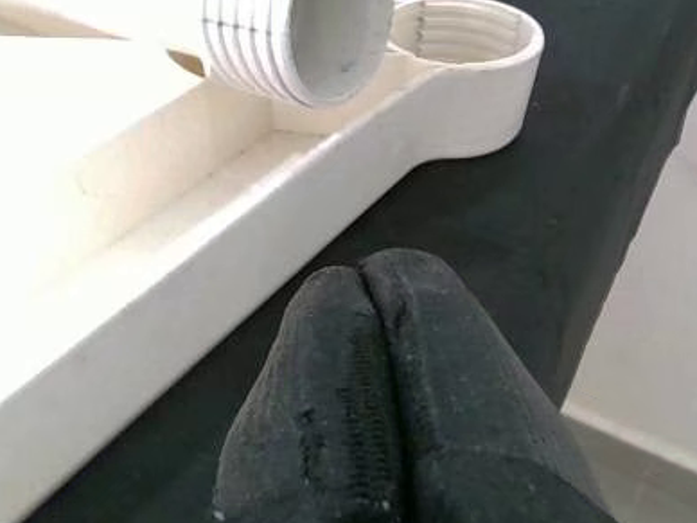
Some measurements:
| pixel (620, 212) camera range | 11.1 inches |
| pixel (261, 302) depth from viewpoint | 8.6 inches |
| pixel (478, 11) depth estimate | 11.1 inches |
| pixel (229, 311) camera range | 8.1 inches |
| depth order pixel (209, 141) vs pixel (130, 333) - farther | pixel (209, 141) |
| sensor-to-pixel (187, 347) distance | 7.7 inches |
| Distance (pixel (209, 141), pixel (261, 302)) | 2.2 inches |
